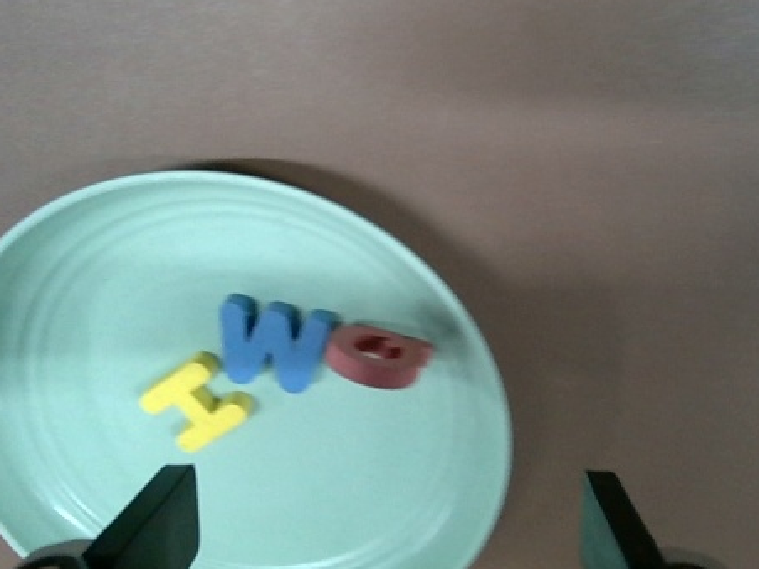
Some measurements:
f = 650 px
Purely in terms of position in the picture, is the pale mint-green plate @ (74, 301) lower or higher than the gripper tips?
higher
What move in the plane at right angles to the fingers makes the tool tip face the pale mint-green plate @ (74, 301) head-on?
4.7 in left, then 1.6 in up
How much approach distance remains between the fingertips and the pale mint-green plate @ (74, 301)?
2.9 in
